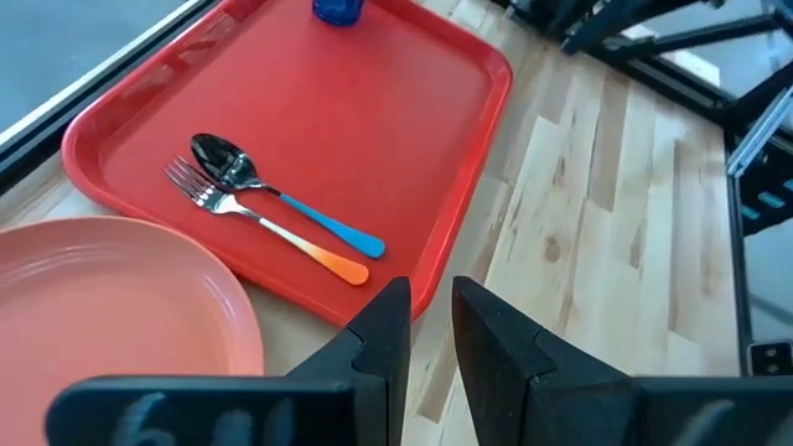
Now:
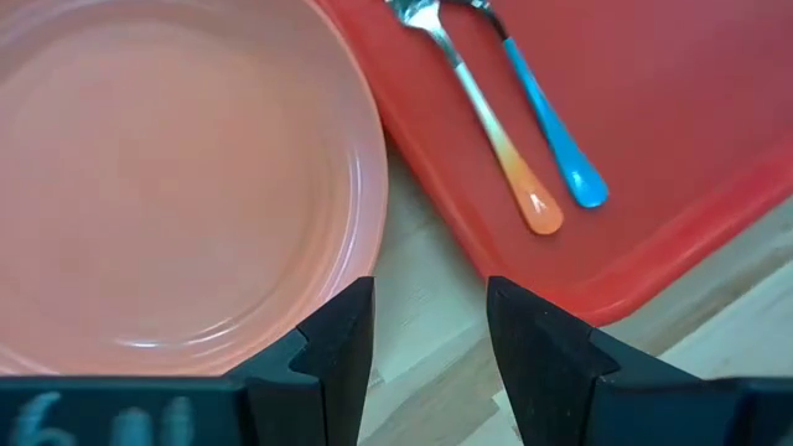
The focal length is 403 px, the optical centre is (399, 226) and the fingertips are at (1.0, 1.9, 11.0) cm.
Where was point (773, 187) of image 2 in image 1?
[461, 199]
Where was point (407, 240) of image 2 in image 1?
[280, 332]
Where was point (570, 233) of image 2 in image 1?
[375, 275]
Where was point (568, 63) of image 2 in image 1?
[323, 192]
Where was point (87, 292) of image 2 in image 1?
out of view
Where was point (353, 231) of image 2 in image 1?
[240, 338]
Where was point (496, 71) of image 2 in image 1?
[285, 213]
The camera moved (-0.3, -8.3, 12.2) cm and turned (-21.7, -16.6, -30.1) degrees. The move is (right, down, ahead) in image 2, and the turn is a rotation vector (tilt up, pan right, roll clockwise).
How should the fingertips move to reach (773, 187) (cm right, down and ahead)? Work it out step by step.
Match in image 1: (461, 199)
Lens distortion: small
With the camera's turn undone = (461, 199) rotated by (21.7, 16.6, 30.1) degrees = (648, 107)
Shift in x = 648 - 773 = -125 px
Pixels from centre = 648 - 399 = 249 px
Depth = (focal length * move right - pixels from centre * move ahead) / shift = (403 * (-0.3) - 249 * 12.2) / (-125) = (-120.9 - 3037.8) / (-125) = -3158.7 / (-125) = 25.3 cm
Right of the camera ≈ 23.9 cm
Down from the camera ≈ -2.5 cm
From the fingertips = (right, down, depth) - fingertips = (23.9, -2.5, 25.3) - (1.0, 1.9, 11.0) = (22.9, -4.4, 14.3) cm
Between the fingers? no
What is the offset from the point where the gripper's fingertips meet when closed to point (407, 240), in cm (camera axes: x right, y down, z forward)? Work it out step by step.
Match in image 1: (280, 332)
Lens distortion: small
With the camera's turn undone = (280, 332) rotated by (21.7, 16.6, 30.1) degrees = (401, 141)
Shift in y = 141 - 240 = -99 px
Pixels from centre = 141 - 226 = -85 px
Depth = (focal length * move down - pixels from centre * move ahead) / shift = (403 * (-8.3) - (-85) * 12.2) / (-99) = (-3344.9 - (-1037)) / (-99) = -2307.9 / (-99) = 23.3 cm
Right of the camera = (x - centre x) * depth / focal length = (407 - 399) * 23.3 / 403 = 0.5 cm
Down from the camera = (y - centre y) * depth / focal length = (240 - 226) * 23.3 / 403 = 0.8 cm
From the fingertips = (right, down, depth) - fingertips = (0.5, 0.8, 23.3) - (1.0, 1.9, 11.0) = (-0.5, -1.1, 12.3) cm
Between the fingers? no
